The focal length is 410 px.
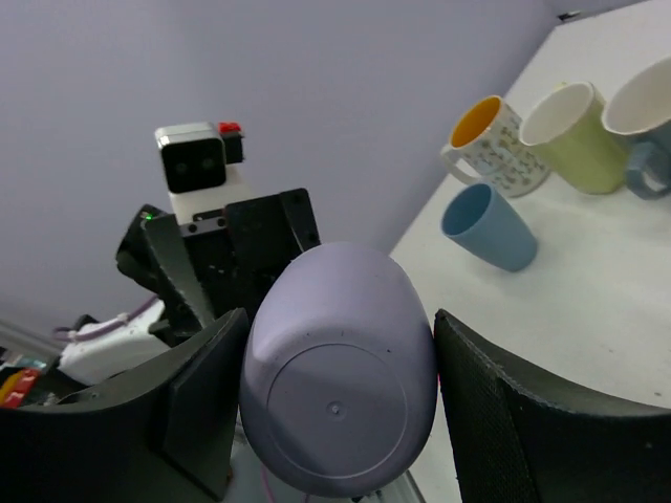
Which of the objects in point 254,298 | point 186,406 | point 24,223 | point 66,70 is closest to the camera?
point 186,406

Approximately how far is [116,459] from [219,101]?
0.699 m

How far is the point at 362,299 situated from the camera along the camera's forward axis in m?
0.113

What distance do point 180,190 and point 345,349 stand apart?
0.222m

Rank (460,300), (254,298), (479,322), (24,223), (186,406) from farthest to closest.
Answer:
(24,223) → (460,300) → (479,322) → (254,298) → (186,406)

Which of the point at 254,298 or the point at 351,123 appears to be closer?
the point at 254,298

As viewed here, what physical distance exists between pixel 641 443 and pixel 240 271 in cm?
23.2

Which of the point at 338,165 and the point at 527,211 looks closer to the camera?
the point at 527,211

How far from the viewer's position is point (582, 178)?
44.8 centimetres

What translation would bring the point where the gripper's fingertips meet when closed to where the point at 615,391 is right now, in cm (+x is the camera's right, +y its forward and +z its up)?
(23.5, 20.0, -9.7)

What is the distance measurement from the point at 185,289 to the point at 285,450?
5.96 inches

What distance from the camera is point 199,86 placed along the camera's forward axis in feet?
2.166

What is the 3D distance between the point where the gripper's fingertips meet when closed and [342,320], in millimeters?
46

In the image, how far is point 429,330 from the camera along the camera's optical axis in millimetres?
129

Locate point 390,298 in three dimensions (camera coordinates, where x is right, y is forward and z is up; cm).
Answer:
(1.4, 12.1, -1.2)

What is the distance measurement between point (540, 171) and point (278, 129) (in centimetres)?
42.5

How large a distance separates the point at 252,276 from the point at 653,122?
347 millimetres

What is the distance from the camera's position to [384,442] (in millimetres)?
106

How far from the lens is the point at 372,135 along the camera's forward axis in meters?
0.759

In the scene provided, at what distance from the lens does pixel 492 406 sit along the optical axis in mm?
86

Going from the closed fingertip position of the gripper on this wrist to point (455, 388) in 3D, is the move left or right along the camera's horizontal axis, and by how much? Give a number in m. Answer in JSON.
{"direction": "right", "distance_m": 0.032}

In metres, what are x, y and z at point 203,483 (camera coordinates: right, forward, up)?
(-0.032, 0.093, -0.051)

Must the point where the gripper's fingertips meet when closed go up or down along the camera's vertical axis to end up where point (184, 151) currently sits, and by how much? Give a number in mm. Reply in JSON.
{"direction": "up", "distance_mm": 87}

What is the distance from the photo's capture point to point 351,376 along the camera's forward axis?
4.07 inches

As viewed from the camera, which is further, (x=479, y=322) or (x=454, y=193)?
(x=454, y=193)

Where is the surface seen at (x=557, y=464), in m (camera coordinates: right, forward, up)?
(0.033, 0.062, -0.032)

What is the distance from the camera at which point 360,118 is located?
74.4 centimetres
